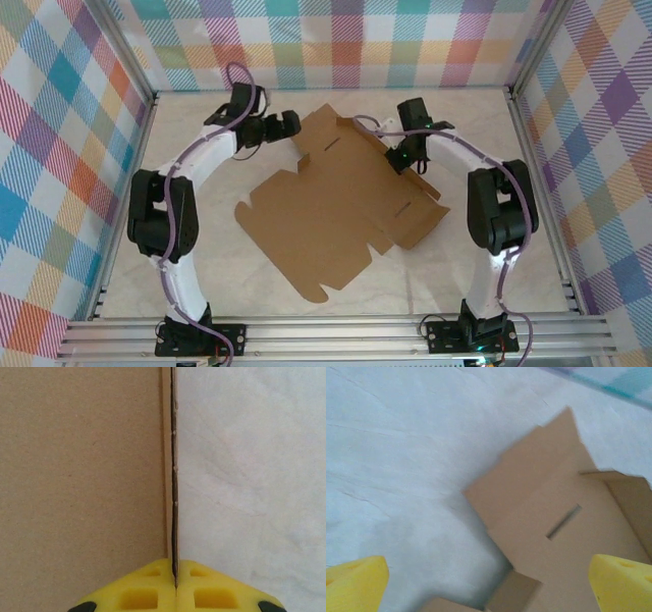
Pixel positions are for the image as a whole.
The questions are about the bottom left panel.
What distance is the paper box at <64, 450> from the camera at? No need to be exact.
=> About 15 cm.
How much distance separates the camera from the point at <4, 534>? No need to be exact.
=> About 15 cm.
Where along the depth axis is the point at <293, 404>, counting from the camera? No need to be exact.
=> About 16 cm.
